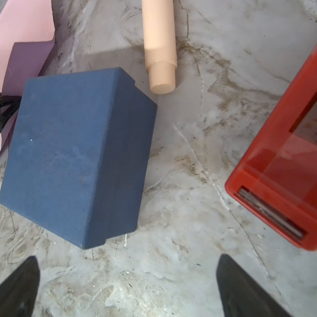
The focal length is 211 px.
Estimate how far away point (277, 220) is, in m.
0.100
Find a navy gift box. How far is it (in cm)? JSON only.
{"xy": [80, 154], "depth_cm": 16.7}
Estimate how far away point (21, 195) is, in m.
0.201
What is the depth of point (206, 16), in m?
0.211
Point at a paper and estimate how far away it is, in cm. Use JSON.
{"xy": [23, 9], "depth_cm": 39.1}
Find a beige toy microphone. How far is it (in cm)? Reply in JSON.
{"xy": [156, 24], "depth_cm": 20.5}
